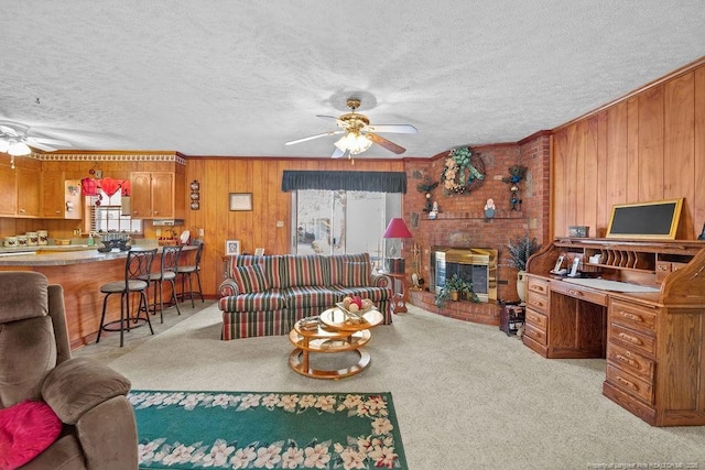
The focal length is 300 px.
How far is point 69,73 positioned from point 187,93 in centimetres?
87

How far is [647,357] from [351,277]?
2.99 metres

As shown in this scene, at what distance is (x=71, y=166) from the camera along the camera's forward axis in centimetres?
509

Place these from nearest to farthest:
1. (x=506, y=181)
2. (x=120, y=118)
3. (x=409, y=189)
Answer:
(x=120, y=118), (x=506, y=181), (x=409, y=189)

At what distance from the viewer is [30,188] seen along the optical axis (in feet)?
16.1

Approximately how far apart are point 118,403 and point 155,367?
6.00 feet

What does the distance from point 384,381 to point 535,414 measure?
108 centimetres

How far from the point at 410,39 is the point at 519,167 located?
300 centimetres

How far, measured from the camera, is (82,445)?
1.11 metres

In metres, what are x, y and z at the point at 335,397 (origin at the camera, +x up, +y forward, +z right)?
(-1.21, 2.23, -0.13)

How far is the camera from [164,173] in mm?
5082

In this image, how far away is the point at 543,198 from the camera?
386 centimetres

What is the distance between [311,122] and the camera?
361cm

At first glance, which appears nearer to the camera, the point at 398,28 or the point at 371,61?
the point at 398,28

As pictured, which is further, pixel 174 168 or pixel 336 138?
pixel 174 168

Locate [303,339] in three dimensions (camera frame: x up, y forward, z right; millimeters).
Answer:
(-921, 2629, -431)

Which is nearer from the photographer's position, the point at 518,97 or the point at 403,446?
the point at 403,446

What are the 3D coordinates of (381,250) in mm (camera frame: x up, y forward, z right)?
(-295, 5719, 559)

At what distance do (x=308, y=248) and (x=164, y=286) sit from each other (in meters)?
2.44

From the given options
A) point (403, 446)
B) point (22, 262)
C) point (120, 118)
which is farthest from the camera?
point (120, 118)

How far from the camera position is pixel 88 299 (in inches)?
135

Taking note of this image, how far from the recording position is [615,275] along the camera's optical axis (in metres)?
2.94

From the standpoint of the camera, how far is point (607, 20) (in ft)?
5.93
